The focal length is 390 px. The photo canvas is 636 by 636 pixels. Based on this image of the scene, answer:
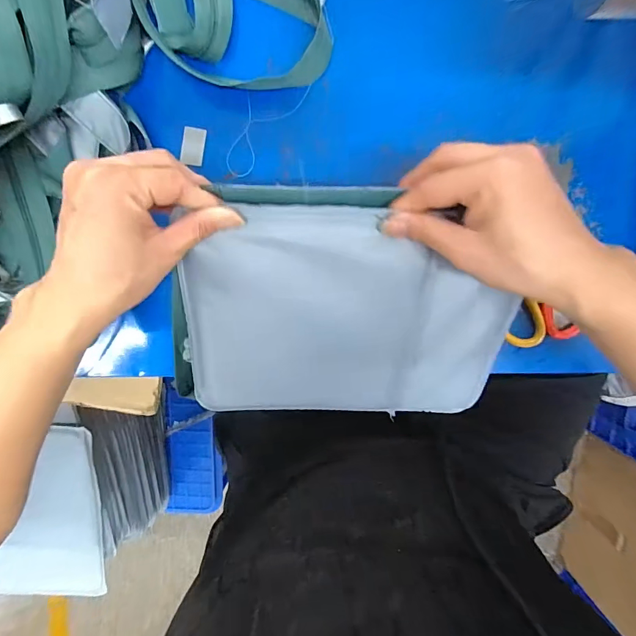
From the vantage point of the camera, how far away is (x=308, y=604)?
0.21 meters

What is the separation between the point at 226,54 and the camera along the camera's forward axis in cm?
42.4

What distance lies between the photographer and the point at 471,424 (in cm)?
49.8

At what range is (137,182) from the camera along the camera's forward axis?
0.23 metres

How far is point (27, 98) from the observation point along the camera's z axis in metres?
0.32

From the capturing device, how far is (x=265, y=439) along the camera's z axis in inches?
18.39

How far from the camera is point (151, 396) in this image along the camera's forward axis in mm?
496

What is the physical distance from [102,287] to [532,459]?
53.2 cm

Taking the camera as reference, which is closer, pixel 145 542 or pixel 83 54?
pixel 83 54

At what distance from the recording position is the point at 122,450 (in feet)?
2.09

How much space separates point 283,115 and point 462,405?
0.37 meters

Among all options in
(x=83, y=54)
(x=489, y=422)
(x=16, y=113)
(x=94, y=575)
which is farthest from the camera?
(x=94, y=575)

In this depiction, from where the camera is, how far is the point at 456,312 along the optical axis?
0.36 meters

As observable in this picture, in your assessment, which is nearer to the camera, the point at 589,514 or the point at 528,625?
the point at 528,625

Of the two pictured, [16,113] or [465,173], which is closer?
[465,173]

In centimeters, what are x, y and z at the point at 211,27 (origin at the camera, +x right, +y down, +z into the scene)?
(-10.8, -29.0, 39.2)

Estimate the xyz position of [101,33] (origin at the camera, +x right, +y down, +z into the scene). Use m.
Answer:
(-0.201, -0.260, 0.352)

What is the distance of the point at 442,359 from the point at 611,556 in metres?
0.96

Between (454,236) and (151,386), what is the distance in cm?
40.7

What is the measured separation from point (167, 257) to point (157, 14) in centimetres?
30.8

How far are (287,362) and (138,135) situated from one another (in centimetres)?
28.5

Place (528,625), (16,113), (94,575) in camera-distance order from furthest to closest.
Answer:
1. (94,575)
2. (16,113)
3. (528,625)

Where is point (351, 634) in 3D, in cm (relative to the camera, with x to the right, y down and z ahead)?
(1.7, 16.5, 19.9)
